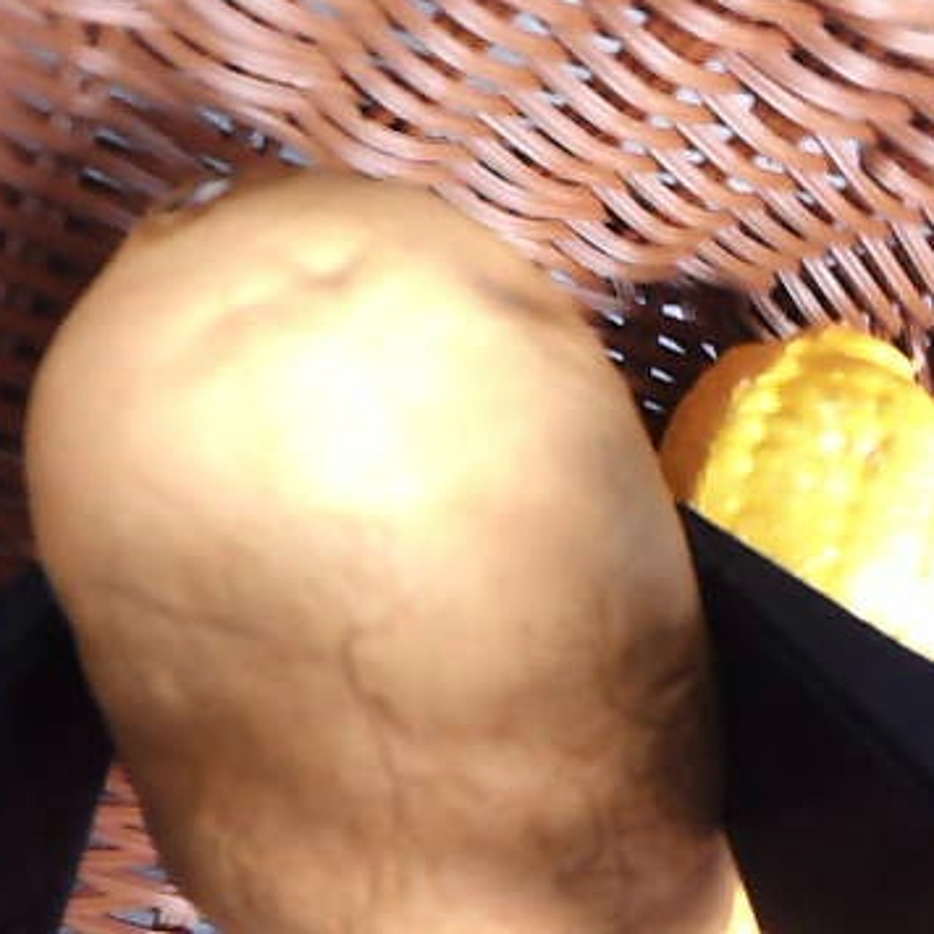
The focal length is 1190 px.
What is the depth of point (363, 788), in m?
0.092
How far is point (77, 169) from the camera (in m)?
0.182
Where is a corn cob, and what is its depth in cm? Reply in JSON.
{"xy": [838, 486], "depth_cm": 18.1}
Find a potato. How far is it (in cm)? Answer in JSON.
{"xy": [360, 591], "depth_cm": 8.9}
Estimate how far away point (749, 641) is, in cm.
10.5
